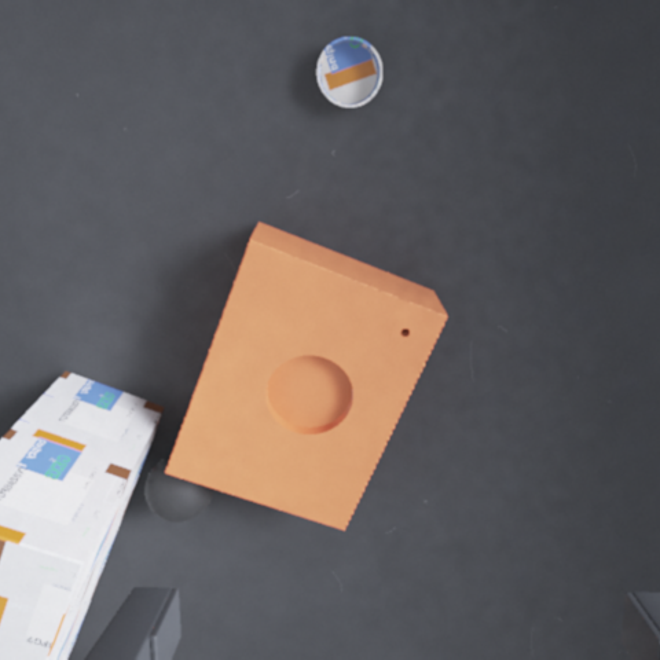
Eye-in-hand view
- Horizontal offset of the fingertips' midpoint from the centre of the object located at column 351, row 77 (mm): 118
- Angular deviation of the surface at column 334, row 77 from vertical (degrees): 90
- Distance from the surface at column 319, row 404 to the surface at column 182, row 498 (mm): 98
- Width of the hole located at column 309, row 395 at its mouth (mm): 46
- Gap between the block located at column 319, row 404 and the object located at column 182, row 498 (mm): 5
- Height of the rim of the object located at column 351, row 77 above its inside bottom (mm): 11
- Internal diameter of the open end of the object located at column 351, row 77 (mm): 30
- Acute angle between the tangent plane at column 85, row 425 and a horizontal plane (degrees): 90
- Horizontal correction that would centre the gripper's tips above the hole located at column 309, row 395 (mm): 49
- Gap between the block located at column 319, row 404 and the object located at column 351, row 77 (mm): 73
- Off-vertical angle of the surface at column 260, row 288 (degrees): 90
